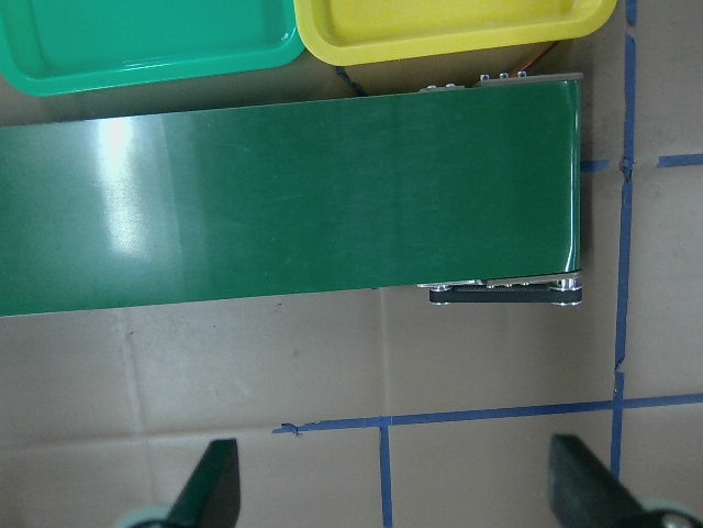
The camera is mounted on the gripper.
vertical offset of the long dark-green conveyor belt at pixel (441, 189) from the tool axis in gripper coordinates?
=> Up 94 millimetres.
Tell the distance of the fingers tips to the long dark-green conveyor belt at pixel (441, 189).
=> 269 millimetres.
